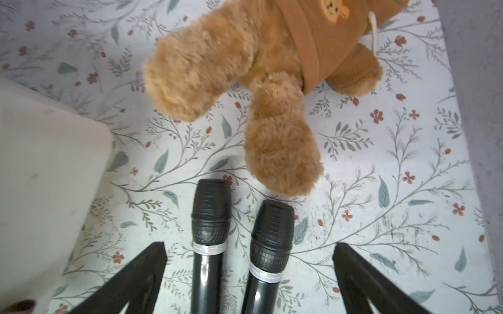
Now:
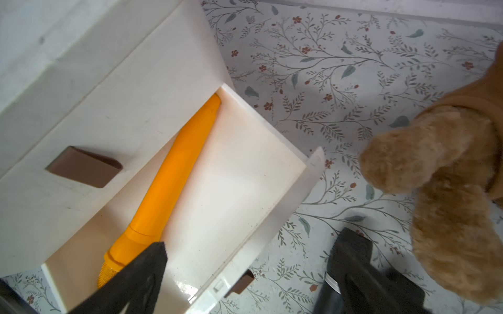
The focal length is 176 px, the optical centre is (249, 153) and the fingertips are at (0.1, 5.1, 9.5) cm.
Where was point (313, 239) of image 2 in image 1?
[184, 207]
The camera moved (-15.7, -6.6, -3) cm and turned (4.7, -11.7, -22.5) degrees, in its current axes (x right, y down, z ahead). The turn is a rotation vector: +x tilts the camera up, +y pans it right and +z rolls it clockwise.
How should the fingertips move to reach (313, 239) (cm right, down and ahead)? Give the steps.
Match in image 1: (184, 207)
Lens distortion: small
With the camera's turn undone = (184, 207) rotated by (-4.7, 11.7, 22.5) degrees = (203, 198)
Shift in x = 203 − 313 = -110 px
Pixels from centre = 203 − 249 = -46 px
Depth = (focal length × move right − pixels from centre × move ahead) ÷ shift = (176 × (-15.7) − (-46) × (-3)) ÷ (-110) = (-2763.2 − 138) ÷ (-110) = -2901.2 ÷ (-110) = 26.4 cm
Right of the camera ≈ 9.7 cm
Down from the camera ≈ 12.0 cm
From the fingertips = (right, down, depth) − fingertips = (9.7, 12.0, 26.4) − (0.1, 5.1, 9.5) = (9.6, 6.9, 16.9) cm
Between the fingers? no
